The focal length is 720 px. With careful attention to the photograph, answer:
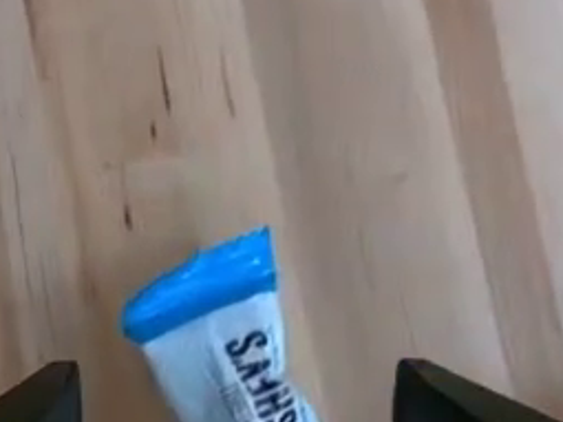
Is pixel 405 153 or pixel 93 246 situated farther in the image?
pixel 405 153

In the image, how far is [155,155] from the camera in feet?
0.483

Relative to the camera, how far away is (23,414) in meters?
0.078

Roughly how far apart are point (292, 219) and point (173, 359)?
44mm

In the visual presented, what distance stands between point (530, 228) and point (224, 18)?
0.277 feet

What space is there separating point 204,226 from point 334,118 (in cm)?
3.9

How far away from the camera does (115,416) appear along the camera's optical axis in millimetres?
134

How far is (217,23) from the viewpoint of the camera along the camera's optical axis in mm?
158

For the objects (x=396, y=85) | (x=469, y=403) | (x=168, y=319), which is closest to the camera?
(x=469, y=403)

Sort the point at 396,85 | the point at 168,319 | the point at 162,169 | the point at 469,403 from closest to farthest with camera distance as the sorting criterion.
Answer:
the point at 469,403, the point at 168,319, the point at 162,169, the point at 396,85

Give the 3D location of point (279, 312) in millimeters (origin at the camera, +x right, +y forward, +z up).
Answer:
(-1, 135, -19)

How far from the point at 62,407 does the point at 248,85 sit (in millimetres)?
90

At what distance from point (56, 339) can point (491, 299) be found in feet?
0.314

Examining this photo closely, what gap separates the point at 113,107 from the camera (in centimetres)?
14.6

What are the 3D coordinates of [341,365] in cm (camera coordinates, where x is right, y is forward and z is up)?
(1.2, 15.1, -3.3)

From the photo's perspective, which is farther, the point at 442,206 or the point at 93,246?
the point at 442,206

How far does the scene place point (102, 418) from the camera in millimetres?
133

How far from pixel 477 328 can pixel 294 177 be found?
53mm

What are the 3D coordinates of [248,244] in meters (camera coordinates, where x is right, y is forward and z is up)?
(-0.006, 0.132, -0.006)

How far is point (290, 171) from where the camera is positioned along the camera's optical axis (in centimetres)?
15.7

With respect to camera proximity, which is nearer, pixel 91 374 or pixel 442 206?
pixel 91 374

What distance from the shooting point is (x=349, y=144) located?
0.533ft

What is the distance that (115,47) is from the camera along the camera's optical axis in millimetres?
149
